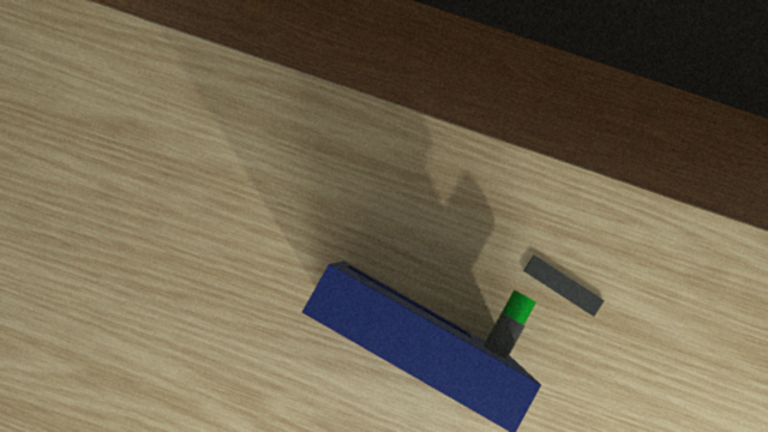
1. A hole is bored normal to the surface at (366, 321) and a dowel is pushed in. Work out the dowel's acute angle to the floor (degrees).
90 deg
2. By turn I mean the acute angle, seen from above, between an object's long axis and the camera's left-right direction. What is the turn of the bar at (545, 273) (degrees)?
33 deg
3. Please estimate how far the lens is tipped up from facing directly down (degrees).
3 deg
